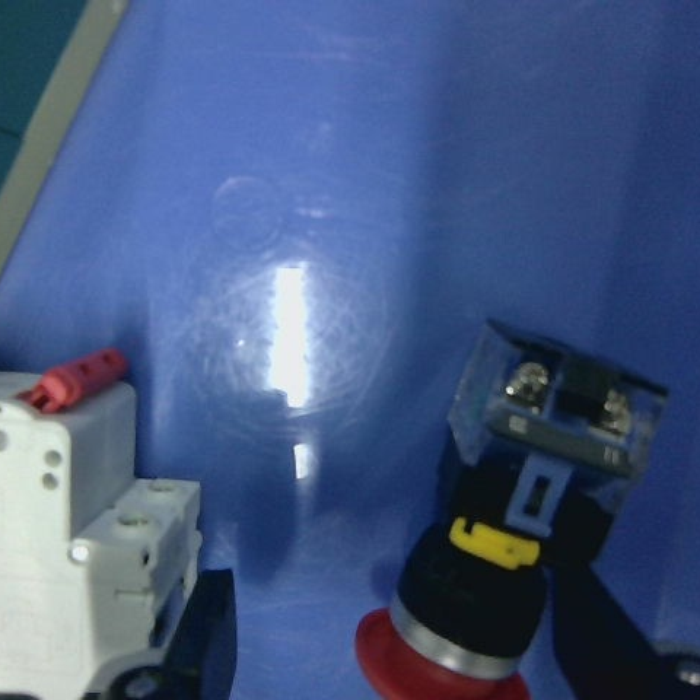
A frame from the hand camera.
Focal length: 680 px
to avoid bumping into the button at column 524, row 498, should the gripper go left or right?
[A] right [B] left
B
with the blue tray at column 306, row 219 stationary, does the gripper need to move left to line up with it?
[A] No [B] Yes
B
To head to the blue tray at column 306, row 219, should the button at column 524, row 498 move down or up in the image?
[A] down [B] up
B
